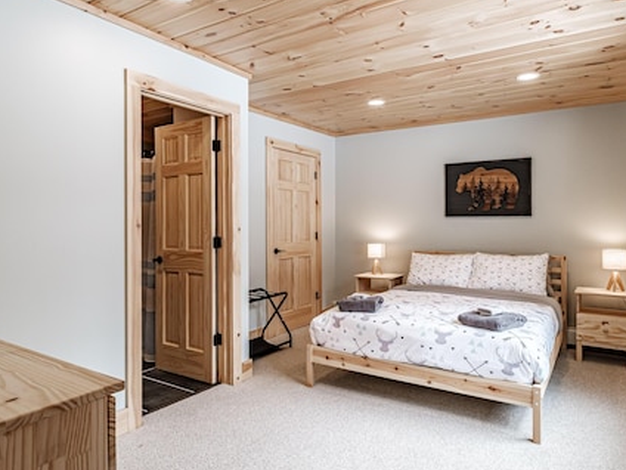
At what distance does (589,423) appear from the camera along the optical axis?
2.65 metres

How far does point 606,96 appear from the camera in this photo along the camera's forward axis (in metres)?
3.91

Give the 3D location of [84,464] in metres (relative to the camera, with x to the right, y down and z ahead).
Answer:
(-0.39, 0.40, 0.78)

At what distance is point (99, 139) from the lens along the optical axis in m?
2.54

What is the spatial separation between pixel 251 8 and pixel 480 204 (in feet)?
11.1

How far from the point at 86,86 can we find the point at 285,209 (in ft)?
9.23

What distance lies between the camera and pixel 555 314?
3533 millimetres

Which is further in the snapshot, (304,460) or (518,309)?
(518,309)

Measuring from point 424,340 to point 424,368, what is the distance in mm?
192

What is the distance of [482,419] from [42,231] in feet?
9.24

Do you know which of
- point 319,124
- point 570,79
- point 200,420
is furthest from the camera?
point 319,124

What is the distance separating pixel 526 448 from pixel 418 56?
2611mm

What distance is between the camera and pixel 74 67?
7.95 feet

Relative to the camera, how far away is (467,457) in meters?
2.33

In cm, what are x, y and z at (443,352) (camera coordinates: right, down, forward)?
(85, 76, 278)

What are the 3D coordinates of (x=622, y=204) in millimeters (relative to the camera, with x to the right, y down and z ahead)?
(3026, -297, 4055)

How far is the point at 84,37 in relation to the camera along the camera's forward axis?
2.47 m

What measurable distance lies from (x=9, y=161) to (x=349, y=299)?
2.35 m

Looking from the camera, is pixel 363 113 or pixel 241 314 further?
pixel 363 113

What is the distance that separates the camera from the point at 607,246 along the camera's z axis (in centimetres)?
414

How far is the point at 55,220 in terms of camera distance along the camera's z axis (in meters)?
2.36

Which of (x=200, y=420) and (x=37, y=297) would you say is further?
(x=200, y=420)

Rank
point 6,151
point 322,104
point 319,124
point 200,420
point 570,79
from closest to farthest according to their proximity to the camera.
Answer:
point 6,151, point 200,420, point 570,79, point 322,104, point 319,124
